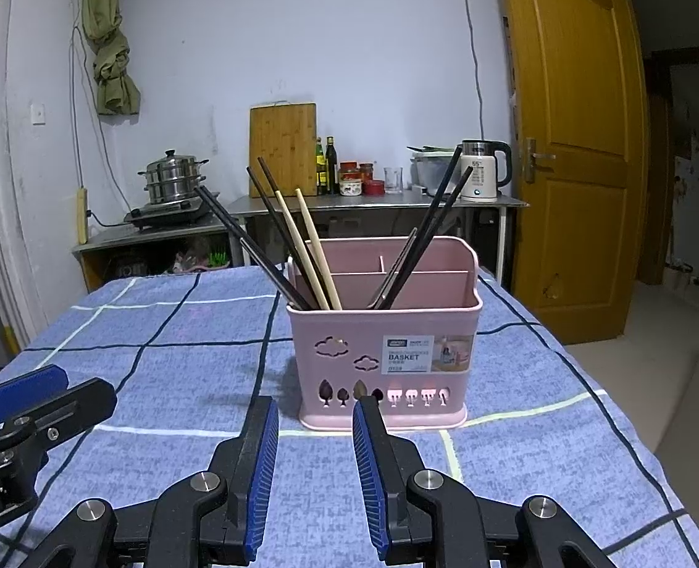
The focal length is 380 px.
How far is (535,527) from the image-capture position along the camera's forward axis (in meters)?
0.059

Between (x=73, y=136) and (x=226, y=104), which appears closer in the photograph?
(x=73, y=136)

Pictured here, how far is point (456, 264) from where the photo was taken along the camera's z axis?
13.14 inches

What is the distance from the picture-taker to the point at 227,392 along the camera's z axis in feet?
1.157

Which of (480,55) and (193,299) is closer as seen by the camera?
(193,299)

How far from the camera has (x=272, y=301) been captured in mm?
567

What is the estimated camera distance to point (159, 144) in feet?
5.303

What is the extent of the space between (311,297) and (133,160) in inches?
70.73

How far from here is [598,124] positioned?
1.353 meters

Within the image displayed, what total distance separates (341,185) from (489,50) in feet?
3.484

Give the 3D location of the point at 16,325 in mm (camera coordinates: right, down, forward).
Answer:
(-1263, 129, 1032)

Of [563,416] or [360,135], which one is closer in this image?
[563,416]

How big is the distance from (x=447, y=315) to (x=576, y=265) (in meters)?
1.654

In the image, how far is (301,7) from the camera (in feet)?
4.797

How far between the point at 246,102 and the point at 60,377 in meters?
1.737

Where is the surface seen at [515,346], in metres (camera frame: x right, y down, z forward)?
(0.193, 0.068, 0.406)

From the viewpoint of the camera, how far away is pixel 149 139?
1599 mm
